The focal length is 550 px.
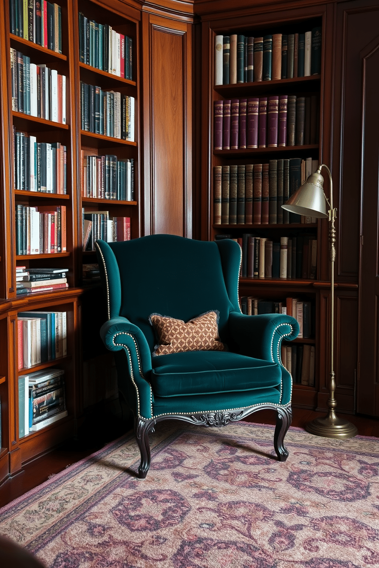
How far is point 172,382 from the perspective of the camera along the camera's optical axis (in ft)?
8.03

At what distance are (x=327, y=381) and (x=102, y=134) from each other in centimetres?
206

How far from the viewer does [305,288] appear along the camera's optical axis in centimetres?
355

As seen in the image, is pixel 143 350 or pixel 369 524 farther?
pixel 143 350

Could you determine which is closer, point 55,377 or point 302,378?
point 55,377

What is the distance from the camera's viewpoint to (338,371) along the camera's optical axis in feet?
11.5

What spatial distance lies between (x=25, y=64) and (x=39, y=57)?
10.5 inches

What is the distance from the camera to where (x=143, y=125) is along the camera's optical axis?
358 centimetres

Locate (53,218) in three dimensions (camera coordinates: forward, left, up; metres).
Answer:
(2.99, 0.74, 0.36)

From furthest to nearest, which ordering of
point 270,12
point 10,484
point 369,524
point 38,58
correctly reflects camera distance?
point 270,12 → point 38,58 → point 10,484 → point 369,524

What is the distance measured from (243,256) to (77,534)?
89.1 inches

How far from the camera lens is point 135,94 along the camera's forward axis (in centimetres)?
357

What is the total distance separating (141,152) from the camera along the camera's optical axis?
3.60 metres

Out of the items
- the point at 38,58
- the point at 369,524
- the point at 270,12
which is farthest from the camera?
the point at 270,12

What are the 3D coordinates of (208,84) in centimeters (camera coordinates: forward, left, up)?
(374, -13, 136)

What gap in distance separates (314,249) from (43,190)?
1.76 meters

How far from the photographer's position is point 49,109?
2.91m

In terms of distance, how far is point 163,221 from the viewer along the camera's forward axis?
12.3 feet

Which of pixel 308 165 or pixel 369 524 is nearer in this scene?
pixel 369 524

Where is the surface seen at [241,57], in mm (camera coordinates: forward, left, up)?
(3674, -348, 1524)

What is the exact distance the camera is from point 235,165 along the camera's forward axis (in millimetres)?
3811

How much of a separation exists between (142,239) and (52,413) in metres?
1.09

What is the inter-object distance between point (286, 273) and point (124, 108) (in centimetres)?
151
